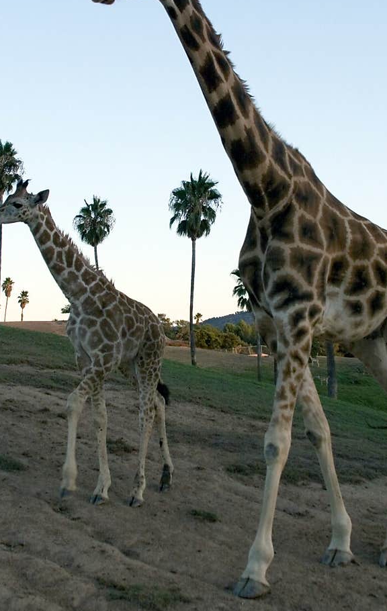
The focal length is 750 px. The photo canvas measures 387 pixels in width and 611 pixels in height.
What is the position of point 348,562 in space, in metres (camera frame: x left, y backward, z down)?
(-1.58, -7.85, 2.60)

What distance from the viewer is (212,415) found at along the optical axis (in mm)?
17924

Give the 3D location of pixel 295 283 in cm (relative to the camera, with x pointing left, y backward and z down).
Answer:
(-102, -750, -22)

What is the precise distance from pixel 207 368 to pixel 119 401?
1416 inches

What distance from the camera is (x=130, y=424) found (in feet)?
48.7

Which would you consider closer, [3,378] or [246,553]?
[246,553]

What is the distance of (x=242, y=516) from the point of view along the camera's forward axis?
9462mm

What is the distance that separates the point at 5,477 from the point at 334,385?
32.7m

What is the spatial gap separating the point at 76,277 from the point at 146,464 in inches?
125

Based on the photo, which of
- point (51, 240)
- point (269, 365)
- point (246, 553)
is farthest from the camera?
point (269, 365)

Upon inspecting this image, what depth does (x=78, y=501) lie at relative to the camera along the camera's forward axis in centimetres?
938

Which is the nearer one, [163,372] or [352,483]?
[352,483]

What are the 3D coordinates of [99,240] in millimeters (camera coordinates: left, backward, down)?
(7280, -58323, -5105)

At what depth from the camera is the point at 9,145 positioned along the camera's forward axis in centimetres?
5793

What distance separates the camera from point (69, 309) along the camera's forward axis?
11320 millimetres

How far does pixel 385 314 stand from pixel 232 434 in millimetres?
6997

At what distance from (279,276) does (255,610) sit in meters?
3.03

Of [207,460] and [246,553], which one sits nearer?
[246,553]

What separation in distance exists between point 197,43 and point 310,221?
86.4 inches

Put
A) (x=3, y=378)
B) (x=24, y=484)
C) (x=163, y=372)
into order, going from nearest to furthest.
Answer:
(x=24, y=484) → (x=3, y=378) → (x=163, y=372)

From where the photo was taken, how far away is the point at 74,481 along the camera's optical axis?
9719mm

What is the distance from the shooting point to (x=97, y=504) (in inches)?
370

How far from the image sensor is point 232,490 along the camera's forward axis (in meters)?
10.8
